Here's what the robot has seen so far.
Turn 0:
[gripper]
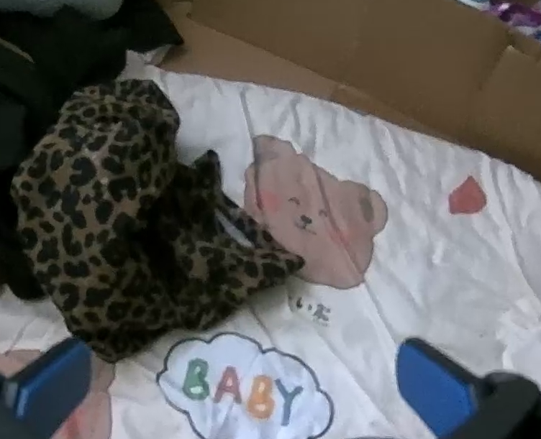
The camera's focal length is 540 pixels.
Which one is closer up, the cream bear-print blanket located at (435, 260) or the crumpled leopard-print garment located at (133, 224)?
the crumpled leopard-print garment

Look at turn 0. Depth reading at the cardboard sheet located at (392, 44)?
roughly 0.775 m

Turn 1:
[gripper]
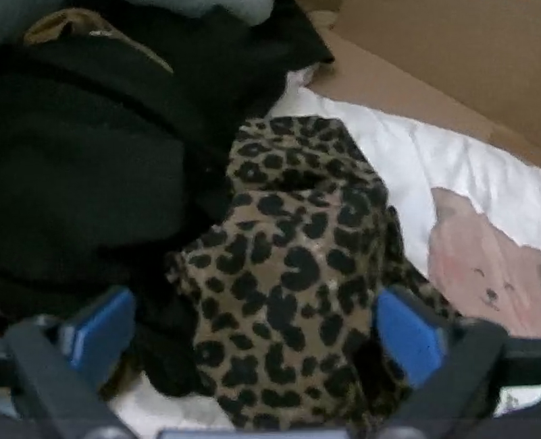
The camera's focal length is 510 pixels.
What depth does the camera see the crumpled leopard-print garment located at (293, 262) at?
roughly 0.316 m

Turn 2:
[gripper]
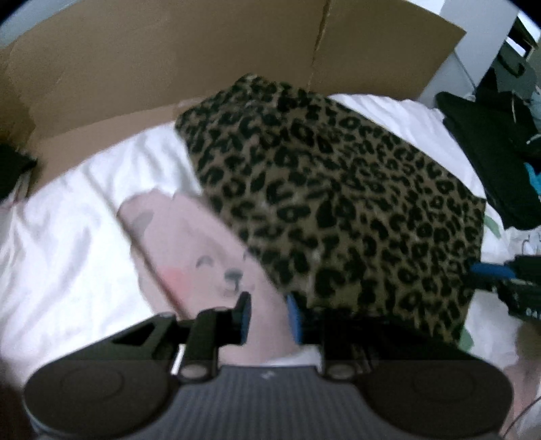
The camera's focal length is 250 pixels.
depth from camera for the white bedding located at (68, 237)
roughly 0.205 m

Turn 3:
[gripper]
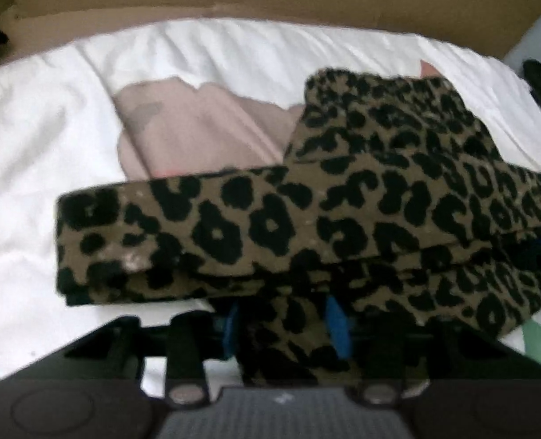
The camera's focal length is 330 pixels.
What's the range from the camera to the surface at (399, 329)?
roughly 0.086 m

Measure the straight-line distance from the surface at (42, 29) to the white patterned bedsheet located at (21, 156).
roughly 0.249 m

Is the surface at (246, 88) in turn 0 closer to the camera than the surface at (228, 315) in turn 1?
no

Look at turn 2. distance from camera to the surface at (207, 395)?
roughly 0.049 m

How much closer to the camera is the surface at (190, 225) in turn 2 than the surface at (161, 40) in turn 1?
0.269 m

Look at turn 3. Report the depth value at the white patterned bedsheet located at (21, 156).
roughly 0.175 m

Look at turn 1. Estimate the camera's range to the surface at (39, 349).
roughly 0.086 m

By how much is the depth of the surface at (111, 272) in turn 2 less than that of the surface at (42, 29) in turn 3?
0.082 m

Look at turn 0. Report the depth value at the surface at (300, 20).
roughly 0.811 m

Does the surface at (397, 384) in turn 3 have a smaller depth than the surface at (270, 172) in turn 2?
yes

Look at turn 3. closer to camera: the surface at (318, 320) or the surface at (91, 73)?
the surface at (318, 320)

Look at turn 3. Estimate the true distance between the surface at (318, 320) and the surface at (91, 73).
roughly 0.240 m

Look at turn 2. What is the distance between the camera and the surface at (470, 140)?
roughly 0.309 m

